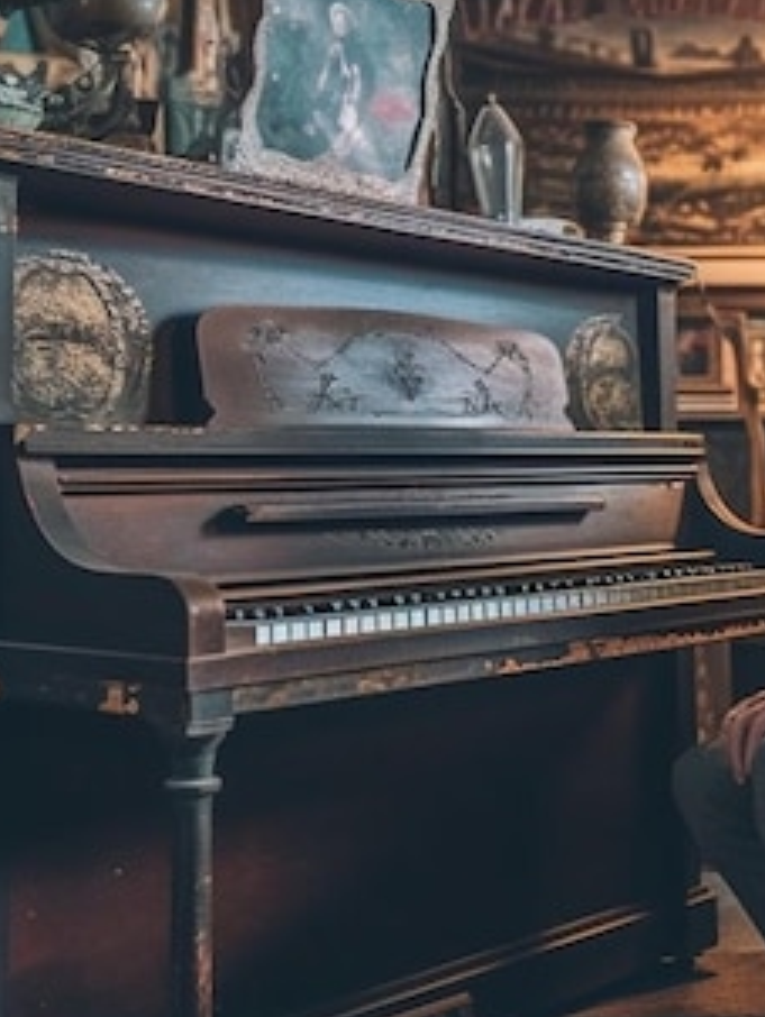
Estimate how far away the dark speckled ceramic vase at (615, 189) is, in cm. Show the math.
Edges: (610, 119), (610, 243)
True size ≈ 28.3 cm
Size in the image = 243 - 119 = 124 px
Focal length ≈ 1570 px
Depth = focal length * true size / size in the image = 1570 * 28.3 / 124 = 358.3 cm
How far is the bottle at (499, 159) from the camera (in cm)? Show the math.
Edges: (495, 94), (495, 221)
True size ≈ 27.4 cm
Size in the image = 221 - 94 = 127 px
Depth = focal length * true size / size in the image = 1570 * 27.4 / 127 = 338.7 cm
